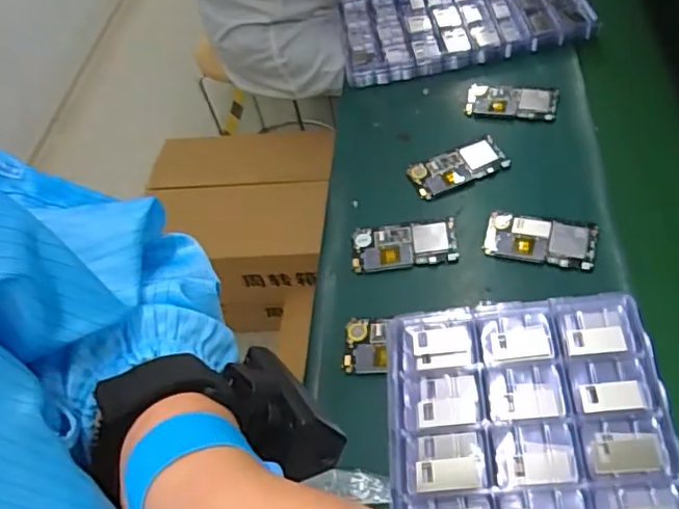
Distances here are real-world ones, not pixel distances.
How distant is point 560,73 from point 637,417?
1.633 ft

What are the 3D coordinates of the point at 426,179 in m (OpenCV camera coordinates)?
(0.107, -0.092, 0.724)

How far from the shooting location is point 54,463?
0.21 meters

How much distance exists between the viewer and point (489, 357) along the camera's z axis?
1.520 feet

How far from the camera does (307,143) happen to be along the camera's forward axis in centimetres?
118.1

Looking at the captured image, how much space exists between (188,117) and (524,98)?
76.0 cm

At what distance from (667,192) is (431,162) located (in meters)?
0.72

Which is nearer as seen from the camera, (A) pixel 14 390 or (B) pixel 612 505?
(A) pixel 14 390

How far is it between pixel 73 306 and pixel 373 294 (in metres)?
0.45

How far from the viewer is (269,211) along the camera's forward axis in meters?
1.21

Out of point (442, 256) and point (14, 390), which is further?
point (442, 256)

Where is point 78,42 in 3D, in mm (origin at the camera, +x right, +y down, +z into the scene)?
(-499, -411, 1216)

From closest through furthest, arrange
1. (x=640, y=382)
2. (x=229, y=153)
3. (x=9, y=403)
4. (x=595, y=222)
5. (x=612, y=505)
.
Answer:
(x=9, y=403), (x=612, y=505), (x=640, y=382), (x=595, y=222), (x=229, y=153)

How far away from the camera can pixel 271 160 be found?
1.17 metres

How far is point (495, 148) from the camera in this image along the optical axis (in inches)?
28.69

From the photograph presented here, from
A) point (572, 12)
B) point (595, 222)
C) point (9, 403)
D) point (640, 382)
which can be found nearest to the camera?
point (9, 403)

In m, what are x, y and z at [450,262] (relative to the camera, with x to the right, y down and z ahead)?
(0.125, 0.009, 0.663)

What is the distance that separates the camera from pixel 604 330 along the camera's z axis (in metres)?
0.45

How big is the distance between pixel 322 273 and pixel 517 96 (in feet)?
1.12

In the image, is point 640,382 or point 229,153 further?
point 229,153

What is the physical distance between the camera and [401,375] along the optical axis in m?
0.47

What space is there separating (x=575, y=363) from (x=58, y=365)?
1.139ft

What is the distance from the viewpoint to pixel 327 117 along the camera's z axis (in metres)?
1.66
